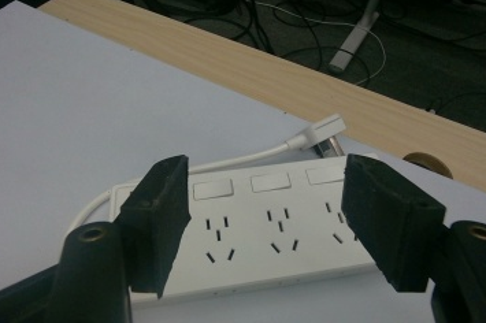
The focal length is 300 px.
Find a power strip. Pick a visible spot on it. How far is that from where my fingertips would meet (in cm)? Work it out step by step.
Where the fingertips would meet: at (262, 175), depth ≈ 11.2 cm
Power strip: at (269, 237), depth ≈ 20.5 cm
Ahead = object depth - fingertip depth = 20.5 - 11.2 = 9.3 cm
Right of the fingertips ≈ 1.2 cm
Down from the fingertips ≈ 4.8 cm
Distance = √(ahead² + right² + down²) = √(9.3² + 1.2² + 4.8²) = 10.5 cm
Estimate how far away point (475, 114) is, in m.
1.173
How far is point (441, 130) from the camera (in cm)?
32.0
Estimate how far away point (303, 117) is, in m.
0.327
